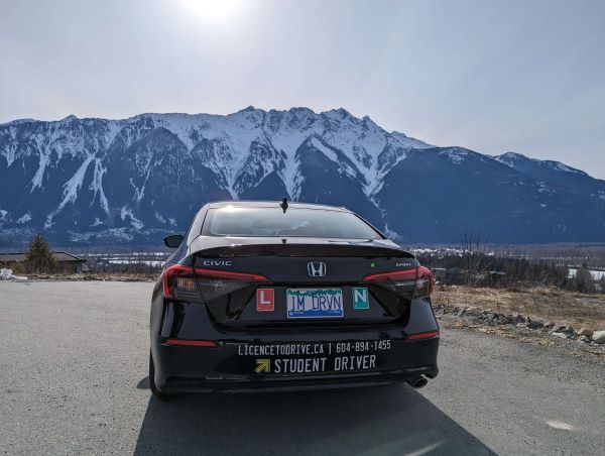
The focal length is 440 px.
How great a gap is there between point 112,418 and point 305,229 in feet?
6.33

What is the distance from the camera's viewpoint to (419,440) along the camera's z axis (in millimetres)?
2744

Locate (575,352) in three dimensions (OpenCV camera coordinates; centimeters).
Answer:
(320, 146, 517)

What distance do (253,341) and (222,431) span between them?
74 cm

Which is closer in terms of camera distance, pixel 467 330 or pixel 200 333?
pixel 200 333

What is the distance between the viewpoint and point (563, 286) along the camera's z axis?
57.2ft

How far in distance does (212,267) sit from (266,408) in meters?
1.26

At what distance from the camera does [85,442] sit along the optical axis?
269 cm

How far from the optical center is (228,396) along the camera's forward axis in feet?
11.3

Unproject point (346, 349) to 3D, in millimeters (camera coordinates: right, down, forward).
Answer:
(266, 738, 2682)

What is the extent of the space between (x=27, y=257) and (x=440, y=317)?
41.3 metres

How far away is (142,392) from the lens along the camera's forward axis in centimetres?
359

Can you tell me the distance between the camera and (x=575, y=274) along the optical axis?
28.8 m

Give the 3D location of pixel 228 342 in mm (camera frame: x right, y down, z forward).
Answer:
(-434, 670, 2586)

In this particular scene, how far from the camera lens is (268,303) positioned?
2.66 metres

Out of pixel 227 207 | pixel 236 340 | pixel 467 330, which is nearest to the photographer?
pixel 236 340

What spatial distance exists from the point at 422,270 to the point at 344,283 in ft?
2.11

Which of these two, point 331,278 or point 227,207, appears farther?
point 227,207

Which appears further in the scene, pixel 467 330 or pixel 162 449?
pixel 467 330

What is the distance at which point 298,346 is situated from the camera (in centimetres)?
262

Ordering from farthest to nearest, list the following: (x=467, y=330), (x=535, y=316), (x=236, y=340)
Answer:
(x=535, y=316), (x=467, y=330), (x=236, y=340)

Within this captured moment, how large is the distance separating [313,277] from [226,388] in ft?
2.72

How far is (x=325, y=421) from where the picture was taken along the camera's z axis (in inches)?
119
